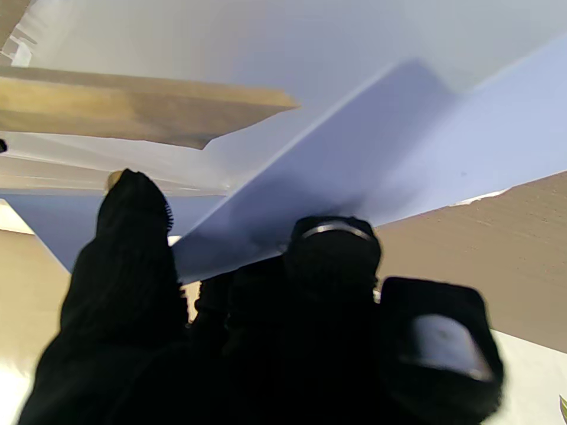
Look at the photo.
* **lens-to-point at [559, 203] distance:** 29.5 cm
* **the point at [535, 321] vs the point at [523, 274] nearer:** the point at [523, 274]
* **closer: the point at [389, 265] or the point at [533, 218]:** the point at [533, 218]
